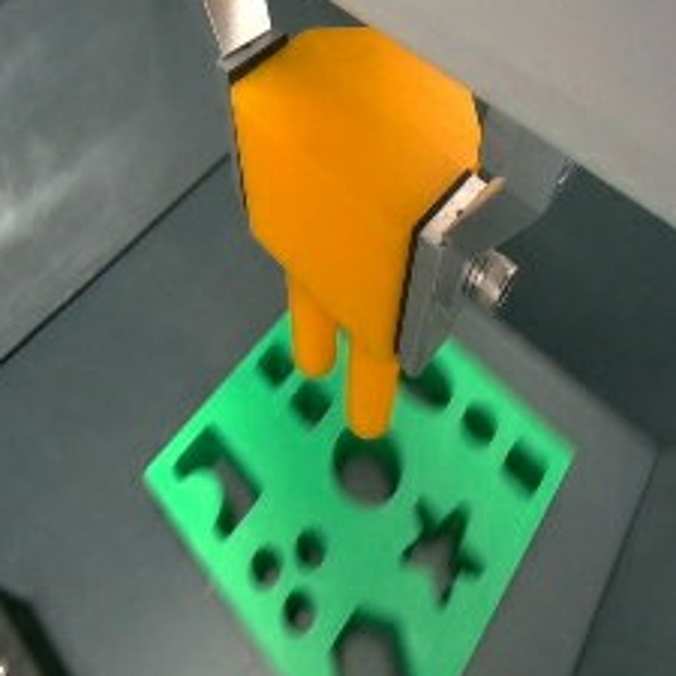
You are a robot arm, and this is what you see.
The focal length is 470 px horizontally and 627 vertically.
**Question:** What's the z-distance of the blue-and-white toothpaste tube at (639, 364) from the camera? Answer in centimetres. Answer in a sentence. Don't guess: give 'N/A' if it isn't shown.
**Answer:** N/A

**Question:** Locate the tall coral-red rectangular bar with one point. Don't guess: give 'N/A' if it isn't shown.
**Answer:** N/A

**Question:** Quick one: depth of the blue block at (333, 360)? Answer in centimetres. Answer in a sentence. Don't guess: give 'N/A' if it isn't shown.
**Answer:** N/A

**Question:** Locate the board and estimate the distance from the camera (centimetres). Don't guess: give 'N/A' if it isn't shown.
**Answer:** (374, 488), 39.1cm

